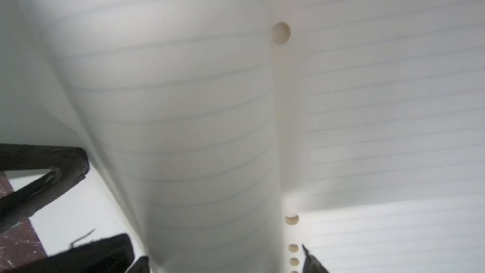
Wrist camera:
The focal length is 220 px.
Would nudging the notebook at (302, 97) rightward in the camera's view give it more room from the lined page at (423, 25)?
No
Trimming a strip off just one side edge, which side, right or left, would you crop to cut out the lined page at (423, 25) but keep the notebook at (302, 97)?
Right
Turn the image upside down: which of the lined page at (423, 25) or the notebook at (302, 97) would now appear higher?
The notebook
